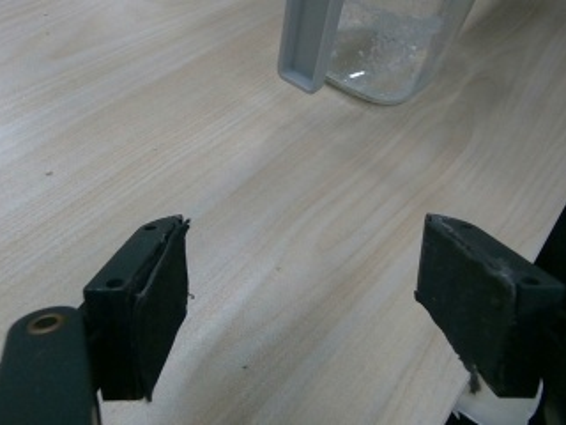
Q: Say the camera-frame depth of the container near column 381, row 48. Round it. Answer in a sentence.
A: The camera is 7 in from the container near column 381, row 48.
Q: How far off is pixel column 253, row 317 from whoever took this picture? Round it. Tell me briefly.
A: Depth: 5 in.
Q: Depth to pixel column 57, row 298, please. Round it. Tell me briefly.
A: I'd say 5 in.
